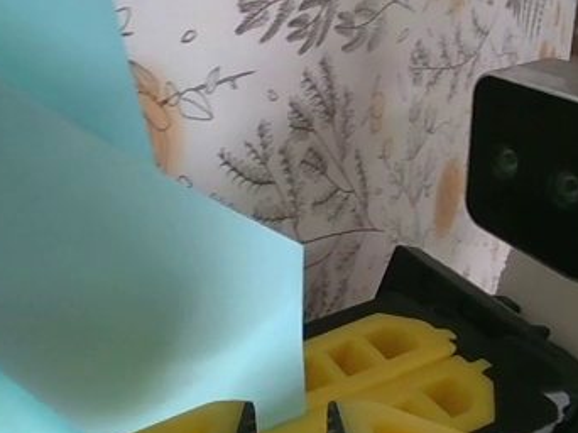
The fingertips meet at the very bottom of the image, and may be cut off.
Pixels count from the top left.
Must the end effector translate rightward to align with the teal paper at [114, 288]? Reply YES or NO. NO
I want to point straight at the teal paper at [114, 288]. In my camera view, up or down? up
